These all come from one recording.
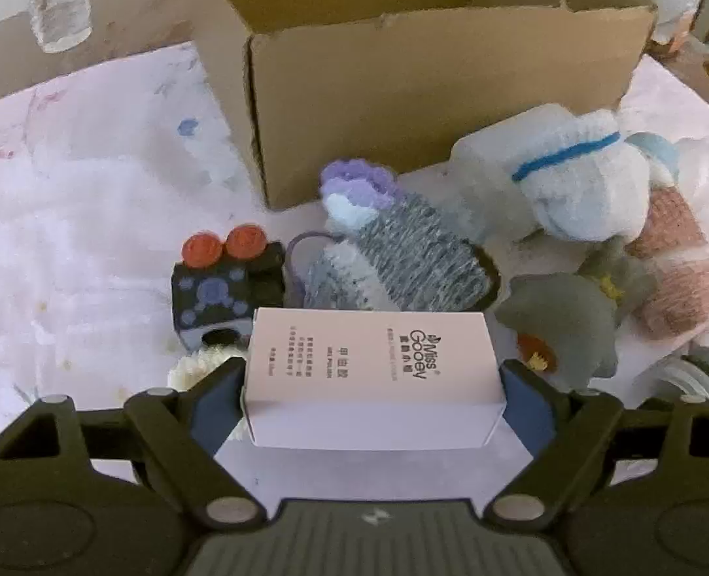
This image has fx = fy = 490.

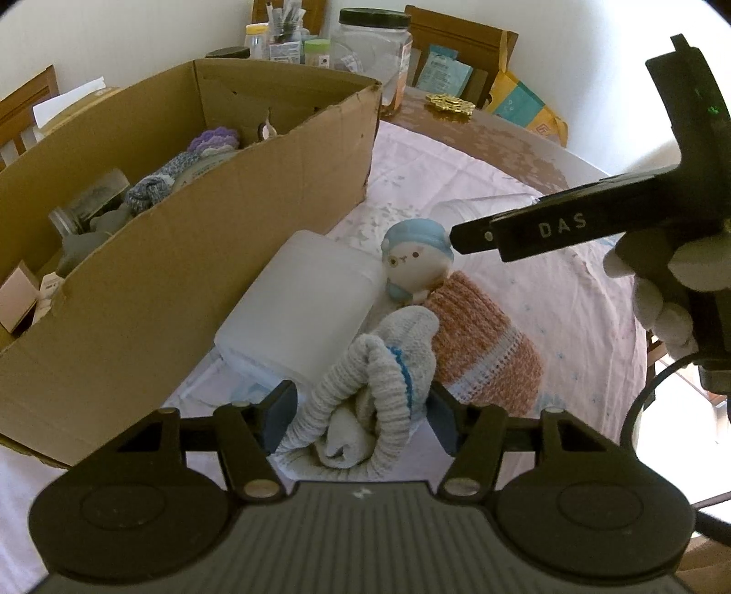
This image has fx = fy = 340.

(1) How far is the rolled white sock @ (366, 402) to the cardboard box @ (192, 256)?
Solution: Straight line: 0.092 m.
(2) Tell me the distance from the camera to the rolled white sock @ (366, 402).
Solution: 0.120 m, roughly.
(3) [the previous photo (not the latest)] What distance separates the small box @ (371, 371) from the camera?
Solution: 0.137 m from the camera.
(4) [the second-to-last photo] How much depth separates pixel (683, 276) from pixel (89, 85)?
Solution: Pixel (89, 85) is 0.128 m farther back.
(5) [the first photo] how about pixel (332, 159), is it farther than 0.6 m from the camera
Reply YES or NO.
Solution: NO
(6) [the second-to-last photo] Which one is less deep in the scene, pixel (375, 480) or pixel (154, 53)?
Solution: Pixel (375, 480).
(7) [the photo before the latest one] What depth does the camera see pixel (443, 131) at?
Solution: Its depth is about 0.258 m.
